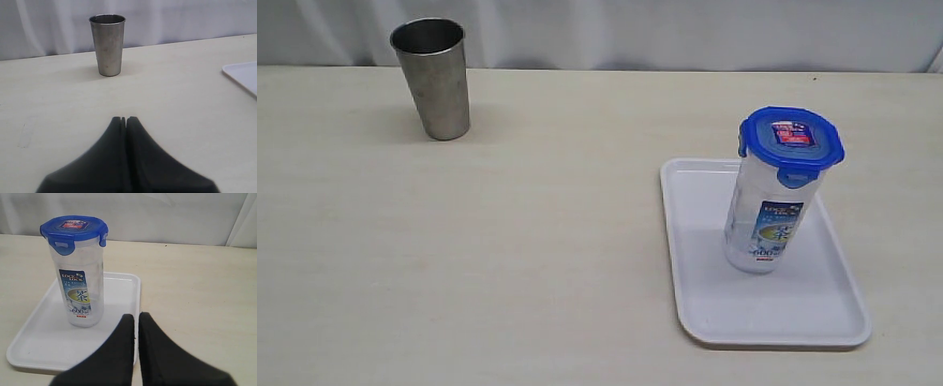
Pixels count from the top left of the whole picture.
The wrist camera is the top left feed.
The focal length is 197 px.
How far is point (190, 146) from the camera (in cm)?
32.9
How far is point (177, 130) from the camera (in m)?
0.359
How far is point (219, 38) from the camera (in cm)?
75.8
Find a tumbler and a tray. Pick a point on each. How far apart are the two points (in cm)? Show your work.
Tumbler: pixel (107, 45), depth ≈ 47.0 cm
Tray: pixel (242, 76), depth ≈ 52.3 cm
Difference across the image ≈ 35.6 cm
Depth difference = 52.3 - 47.0 = 5.3 cm
Distance = √(difference across the image² + depth difference²) = √(35.6² + 5.3²) = 36.0 cm
